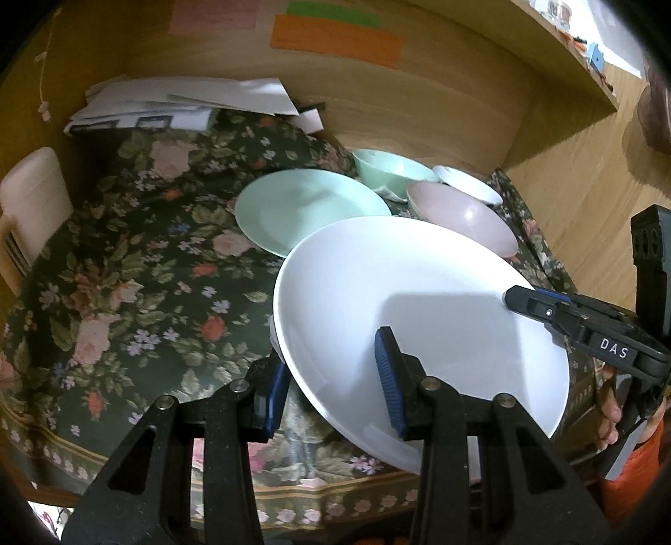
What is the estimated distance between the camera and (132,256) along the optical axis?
203mm

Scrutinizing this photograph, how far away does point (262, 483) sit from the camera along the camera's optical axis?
0.11 metres

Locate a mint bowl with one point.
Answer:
[390,169]

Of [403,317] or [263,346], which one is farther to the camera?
[263,346]

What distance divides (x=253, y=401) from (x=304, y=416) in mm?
88

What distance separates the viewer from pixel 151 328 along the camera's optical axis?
0.16 metres

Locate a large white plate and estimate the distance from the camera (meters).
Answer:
(420, 310), 0.154 meters

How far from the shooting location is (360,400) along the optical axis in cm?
9.8

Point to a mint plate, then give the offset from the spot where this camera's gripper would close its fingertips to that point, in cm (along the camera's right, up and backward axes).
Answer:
[305, 209], offset (-3.5, 10.8, -18.0)

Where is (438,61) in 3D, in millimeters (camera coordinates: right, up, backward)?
(182, 363, -310)

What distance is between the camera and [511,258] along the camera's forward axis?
34.2cm

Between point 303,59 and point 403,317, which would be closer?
point 403,317

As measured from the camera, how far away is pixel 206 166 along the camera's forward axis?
10.76 inches

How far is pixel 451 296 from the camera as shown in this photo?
16.5cm

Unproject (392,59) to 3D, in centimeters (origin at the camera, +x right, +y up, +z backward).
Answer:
(9.6, 34.7, -31.1)

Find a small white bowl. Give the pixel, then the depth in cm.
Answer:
[466, 184], 45.7 cm

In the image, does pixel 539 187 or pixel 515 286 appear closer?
pixel 515 286

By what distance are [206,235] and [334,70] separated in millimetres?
324

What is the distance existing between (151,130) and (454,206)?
41.7 cm

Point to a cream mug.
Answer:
[30, 209]

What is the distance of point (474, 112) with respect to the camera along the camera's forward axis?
382 mm

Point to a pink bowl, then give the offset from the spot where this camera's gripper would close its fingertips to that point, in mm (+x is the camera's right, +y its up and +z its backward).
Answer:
(462, 213), offset (188, 117, -208)

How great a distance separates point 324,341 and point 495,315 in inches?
5.07
